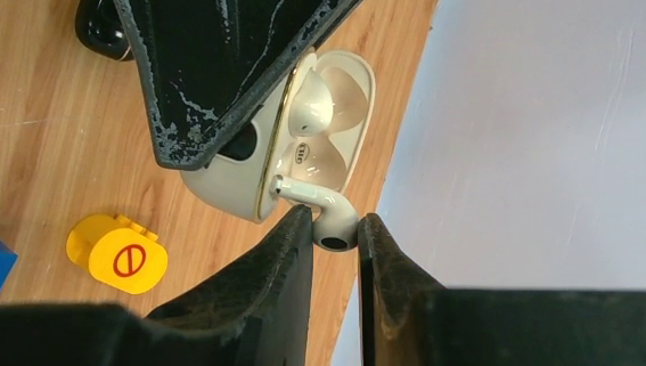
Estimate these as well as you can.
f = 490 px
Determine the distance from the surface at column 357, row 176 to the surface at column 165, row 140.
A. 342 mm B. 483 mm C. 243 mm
B.
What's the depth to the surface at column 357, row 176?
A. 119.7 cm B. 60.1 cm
B.
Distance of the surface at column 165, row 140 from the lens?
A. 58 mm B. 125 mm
B.
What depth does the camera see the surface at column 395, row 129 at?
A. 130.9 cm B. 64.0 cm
B.
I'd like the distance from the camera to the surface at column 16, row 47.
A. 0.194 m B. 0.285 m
B.
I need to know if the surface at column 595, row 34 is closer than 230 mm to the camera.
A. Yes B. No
B.
